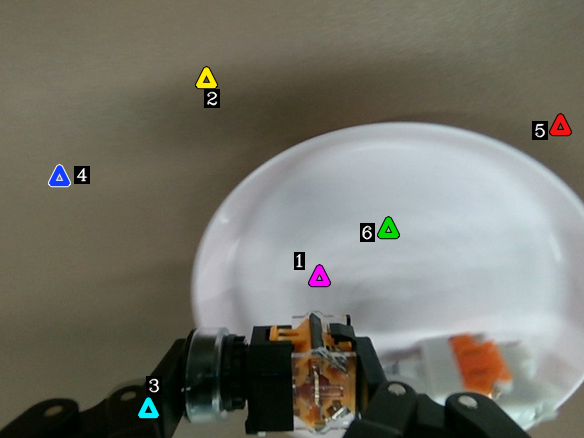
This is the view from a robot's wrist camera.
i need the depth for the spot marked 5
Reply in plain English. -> About 14.3 cm from the camera.
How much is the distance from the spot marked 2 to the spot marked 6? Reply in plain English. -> That's roughly 10.5 cm.
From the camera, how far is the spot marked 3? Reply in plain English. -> About 10.6 cm.
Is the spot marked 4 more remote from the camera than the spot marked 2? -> Yes
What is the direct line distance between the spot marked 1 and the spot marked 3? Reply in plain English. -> Roughly 9.9 cm in a straight line.
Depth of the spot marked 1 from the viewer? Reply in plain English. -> Roughly 18.3 cm from the viewpoint.
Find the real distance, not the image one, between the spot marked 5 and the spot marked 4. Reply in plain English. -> They're about 23.3 cm apart.
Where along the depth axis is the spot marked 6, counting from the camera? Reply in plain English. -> Around 16.8 cm.
